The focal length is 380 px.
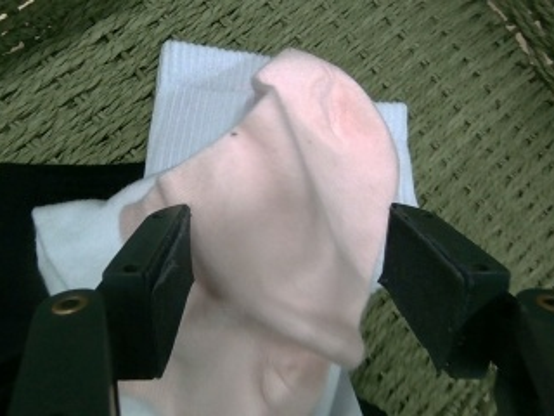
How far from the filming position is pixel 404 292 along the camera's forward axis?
0.093m

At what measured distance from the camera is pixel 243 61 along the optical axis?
16.6 centimetres

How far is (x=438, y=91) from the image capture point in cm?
20.7

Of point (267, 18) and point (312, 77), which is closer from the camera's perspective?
point (312, 77)

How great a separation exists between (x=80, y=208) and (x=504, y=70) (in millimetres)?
235

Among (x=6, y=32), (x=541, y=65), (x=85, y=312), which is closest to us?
(x=85, y=312)

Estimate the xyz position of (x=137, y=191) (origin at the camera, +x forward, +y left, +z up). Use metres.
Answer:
(0.127, 0.049, 0.006)

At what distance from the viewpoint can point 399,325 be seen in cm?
17.9

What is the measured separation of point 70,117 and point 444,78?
18.9cm

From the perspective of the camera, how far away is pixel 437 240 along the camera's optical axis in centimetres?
8.4

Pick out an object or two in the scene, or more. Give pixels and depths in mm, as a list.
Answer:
- black cloth (16,208): 127 mm
- white sock (189,85): 158 mm

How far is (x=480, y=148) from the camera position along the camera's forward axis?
8.26 inches

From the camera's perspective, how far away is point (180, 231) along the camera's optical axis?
0.283 ft

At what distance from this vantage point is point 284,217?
3.77 inches

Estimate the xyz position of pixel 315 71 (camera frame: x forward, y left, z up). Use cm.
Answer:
(15.5, -1.6, 5.6)

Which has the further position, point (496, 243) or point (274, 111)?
point (496, 243)

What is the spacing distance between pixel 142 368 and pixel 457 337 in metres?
0.061

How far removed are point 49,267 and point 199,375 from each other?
0.063 meters
